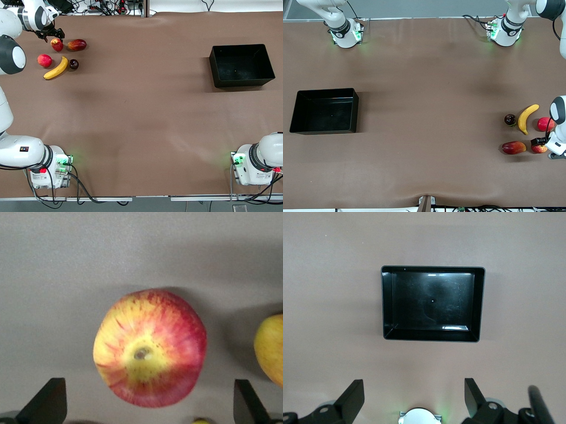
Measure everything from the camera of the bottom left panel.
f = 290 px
The range from the camera to the apple at (x=149, y=348) is 16.6cm.
To point straight at the apple at (x=149, y=348), the robot's hand shifts in its camera picture up.
